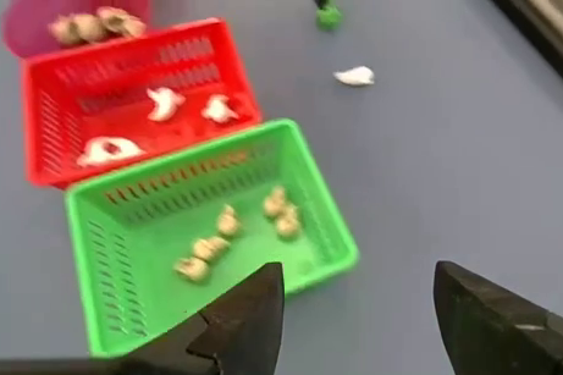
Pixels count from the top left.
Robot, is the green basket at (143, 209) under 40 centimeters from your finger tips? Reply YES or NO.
YES
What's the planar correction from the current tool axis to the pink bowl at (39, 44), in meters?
left: 0.261 meters, up: 0.081 meters
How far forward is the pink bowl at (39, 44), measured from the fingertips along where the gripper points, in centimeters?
approximately 28.0 centimeters
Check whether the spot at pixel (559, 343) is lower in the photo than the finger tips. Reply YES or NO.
YES
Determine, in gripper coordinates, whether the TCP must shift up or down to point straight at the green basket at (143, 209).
down
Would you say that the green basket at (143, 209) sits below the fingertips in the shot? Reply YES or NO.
NO
